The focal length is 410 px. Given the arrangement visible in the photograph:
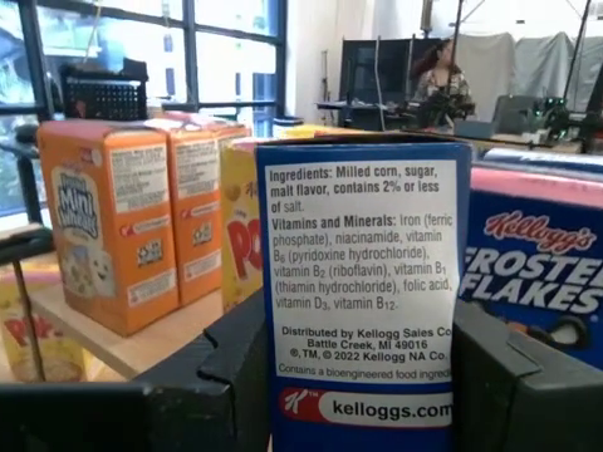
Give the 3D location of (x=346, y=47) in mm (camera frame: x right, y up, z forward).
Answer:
(376, 1502, 3399)

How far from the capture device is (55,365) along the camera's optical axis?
40.6 cm

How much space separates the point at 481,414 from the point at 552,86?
13.997 ft

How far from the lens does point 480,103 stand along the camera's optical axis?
3.675 m

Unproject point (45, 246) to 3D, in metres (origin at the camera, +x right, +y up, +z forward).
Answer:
(-0.462, -0.037, 0.743)

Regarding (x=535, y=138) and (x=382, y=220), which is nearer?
(x=382, y=220)

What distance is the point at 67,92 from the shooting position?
2.136 m

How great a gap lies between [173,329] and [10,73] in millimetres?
3847

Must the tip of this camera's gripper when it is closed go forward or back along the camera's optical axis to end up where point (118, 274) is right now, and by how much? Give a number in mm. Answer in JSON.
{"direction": "forward", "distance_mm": 133}

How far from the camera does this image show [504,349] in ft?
0.215

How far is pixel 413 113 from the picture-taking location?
3.075 meters

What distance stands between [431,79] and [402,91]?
23.2 centimetres

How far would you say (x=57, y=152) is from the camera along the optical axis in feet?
0.818

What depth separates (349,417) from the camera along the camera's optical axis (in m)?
0.080

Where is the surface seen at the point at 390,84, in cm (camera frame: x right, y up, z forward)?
(71.7, 114.2, 326.8)

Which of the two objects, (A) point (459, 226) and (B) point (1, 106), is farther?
(B) point (1, 106)

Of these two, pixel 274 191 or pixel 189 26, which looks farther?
pixel 189 26

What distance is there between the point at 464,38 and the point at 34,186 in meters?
3.629

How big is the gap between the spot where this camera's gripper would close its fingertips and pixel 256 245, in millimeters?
104

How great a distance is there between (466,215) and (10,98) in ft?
13.205

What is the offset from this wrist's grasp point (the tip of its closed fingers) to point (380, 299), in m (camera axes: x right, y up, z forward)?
(0.002, 0.004, -0.030)

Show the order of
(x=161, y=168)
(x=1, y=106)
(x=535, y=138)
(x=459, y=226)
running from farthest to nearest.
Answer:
(x=1, y=106)
(x=535, y=138)
(x=161, y=168)
(x=459, y=226)

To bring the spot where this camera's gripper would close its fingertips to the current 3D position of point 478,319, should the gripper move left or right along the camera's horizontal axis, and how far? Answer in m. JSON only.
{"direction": "right", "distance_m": 0.021}

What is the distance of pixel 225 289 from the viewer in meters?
0.233

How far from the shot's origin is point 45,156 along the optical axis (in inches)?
10.17

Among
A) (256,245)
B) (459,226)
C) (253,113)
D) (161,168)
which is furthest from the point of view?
(253,113)

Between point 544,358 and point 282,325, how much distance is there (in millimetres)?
47
